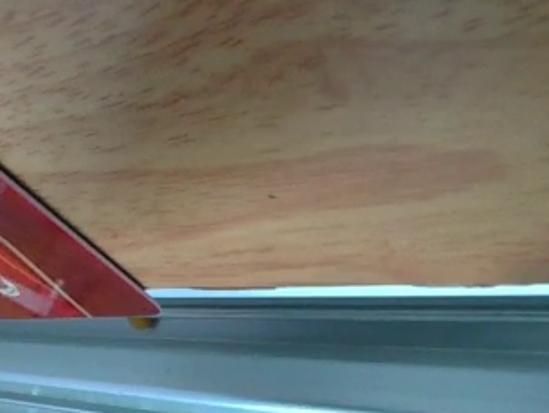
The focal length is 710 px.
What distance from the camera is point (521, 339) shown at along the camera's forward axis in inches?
4.56

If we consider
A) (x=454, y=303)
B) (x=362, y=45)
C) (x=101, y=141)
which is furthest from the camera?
(x=454, y=303)

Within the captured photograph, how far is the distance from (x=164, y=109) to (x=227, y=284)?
36 mm

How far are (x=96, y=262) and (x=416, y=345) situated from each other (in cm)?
5.7

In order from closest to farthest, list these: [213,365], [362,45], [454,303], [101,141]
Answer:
[362,45] → [101,141] → [454,303] → [213,365]

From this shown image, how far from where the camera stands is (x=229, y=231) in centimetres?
9.0

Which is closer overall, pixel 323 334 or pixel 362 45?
pixel 362 45

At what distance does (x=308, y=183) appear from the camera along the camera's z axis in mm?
77

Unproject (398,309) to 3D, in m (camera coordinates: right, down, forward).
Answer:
(0.022, 0.018, 0.129)

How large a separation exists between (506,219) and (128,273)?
6.0cm

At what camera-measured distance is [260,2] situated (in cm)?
5.9

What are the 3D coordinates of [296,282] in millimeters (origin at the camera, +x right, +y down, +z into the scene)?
(3, 10, 96)

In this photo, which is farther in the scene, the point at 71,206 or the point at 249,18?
the point at 71,206

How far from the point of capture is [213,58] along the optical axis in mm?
66

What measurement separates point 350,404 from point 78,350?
74 millimetres

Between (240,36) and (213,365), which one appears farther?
(213,365)

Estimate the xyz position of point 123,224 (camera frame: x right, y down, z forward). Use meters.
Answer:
(-0.021, 0.002, 0.096)

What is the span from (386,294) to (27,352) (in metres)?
0.10

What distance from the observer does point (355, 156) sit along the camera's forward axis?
7.1 cm

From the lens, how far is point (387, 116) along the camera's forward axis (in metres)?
0.07

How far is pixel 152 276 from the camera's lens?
0.353 ft

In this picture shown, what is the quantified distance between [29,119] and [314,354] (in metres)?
0.07

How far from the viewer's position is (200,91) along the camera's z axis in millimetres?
70
